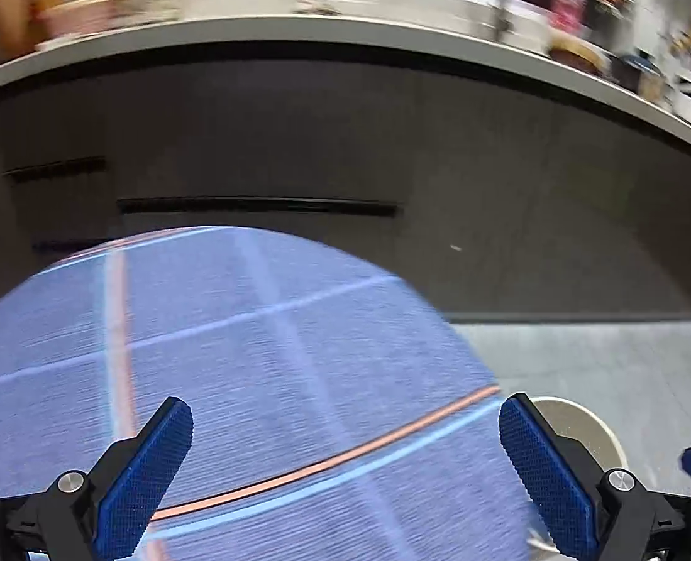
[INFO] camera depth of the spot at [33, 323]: 294 millimetres.
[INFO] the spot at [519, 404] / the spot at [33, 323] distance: 414 millimetres.
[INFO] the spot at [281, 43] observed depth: 609 millimetres.
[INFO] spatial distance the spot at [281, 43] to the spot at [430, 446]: 683 millimetres.
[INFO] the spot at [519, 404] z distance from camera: 100 millimetres.
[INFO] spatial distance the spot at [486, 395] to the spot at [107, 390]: 306 millimetres.
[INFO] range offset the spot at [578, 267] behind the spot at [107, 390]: 753 millimetres.
